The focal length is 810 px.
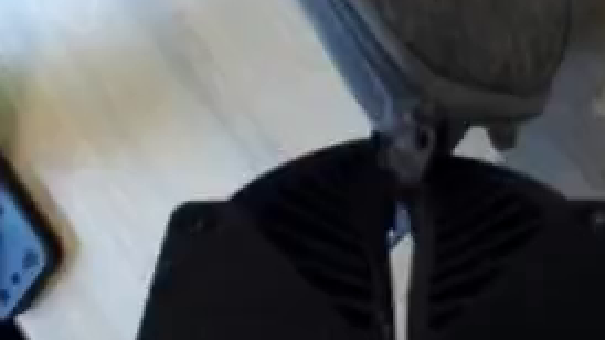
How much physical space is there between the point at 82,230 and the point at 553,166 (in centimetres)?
24.6

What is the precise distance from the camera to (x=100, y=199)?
401mm

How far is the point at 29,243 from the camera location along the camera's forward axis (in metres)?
0.425

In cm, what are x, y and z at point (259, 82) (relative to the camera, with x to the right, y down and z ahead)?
(-1.7, -3.5, 32.7)

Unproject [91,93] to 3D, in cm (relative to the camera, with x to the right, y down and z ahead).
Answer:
(-9.7, -3.6, 38.7)

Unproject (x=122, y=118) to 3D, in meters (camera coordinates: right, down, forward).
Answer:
(-0.081, -0.024, 0.379)

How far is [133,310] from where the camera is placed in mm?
406

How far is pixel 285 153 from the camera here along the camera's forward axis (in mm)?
327

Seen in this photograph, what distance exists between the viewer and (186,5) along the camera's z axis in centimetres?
34.0

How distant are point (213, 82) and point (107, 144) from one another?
0.075 meters

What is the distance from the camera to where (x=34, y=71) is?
0.409 meters

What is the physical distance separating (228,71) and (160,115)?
4.7cm

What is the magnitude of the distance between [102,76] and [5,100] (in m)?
0.075

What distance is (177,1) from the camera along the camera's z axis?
0.343m

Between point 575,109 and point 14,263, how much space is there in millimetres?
306

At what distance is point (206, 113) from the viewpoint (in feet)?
1.142

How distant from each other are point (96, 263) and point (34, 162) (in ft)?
0.201

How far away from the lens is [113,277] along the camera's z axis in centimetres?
40.9
